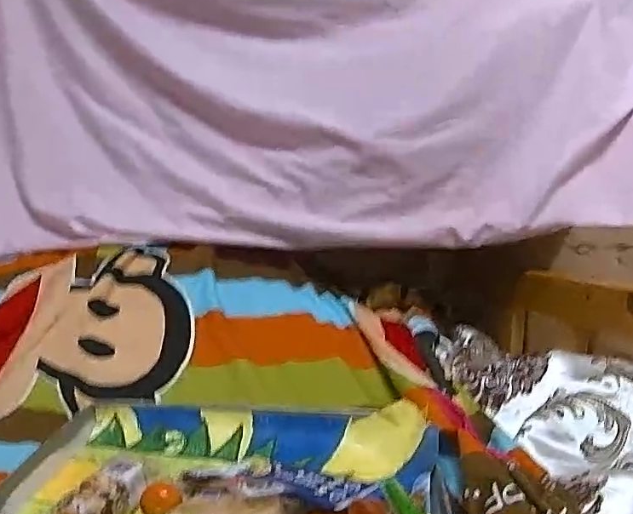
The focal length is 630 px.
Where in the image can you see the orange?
[158,497]

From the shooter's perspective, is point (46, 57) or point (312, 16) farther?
point (46, 57)

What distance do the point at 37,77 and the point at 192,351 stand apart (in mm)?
651

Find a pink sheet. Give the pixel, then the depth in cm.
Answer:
[267,108], 92.3 cm

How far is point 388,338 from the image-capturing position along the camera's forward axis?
76.8cm

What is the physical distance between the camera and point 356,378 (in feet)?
2.273

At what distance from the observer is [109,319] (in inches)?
30.05

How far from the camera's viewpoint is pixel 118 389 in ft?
2.210

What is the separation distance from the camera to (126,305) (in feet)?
2.583

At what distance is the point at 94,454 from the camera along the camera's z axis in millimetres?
571

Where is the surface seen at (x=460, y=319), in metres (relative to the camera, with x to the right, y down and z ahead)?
(0.234, 0.096, 1.014)

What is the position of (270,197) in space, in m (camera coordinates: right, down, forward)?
(-0.065, -0.085, 0.913)

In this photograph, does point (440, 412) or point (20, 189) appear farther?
point (20, 189)

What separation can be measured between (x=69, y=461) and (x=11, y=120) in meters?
0.727

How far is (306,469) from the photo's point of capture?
1.818ft

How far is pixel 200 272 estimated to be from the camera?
2.797ft

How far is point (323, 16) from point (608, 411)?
70.1 cm

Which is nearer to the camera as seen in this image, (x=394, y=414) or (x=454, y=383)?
(x=394, y=414)

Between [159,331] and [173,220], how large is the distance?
22.5cm
